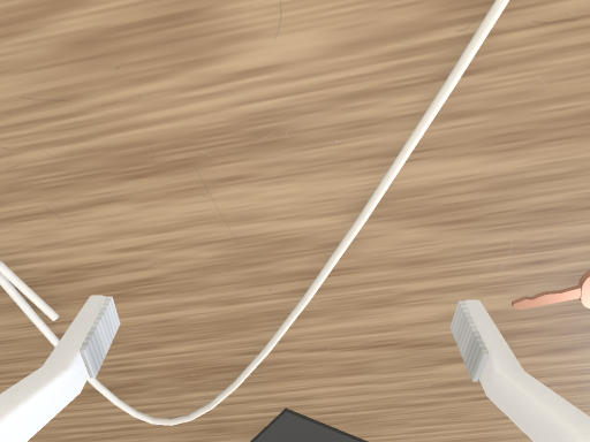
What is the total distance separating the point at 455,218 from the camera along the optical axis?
0.588 feet

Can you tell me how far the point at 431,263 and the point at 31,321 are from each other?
0.20 m

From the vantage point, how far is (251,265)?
194 mm

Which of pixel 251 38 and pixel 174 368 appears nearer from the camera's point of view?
pixel 251 38

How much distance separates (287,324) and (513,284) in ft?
0.36

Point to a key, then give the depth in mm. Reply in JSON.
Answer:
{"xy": [558, 295], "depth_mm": 198}

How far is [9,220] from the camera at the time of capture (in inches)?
7.19

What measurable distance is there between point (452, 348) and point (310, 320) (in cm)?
7.7

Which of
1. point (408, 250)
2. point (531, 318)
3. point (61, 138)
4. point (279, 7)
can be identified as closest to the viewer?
point (279, 7)

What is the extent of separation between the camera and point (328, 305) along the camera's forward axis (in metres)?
0.21

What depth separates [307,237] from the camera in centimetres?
18.5

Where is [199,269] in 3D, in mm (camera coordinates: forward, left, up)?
(196, 44, -23)

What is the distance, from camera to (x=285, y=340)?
220 mm

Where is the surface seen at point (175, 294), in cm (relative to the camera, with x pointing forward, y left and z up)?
(20.4, 5.8, -3.6)

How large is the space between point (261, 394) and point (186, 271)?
3.78 inches

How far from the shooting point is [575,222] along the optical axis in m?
0.18

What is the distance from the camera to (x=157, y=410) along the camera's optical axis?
254mm

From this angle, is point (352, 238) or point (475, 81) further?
point (352, 238)
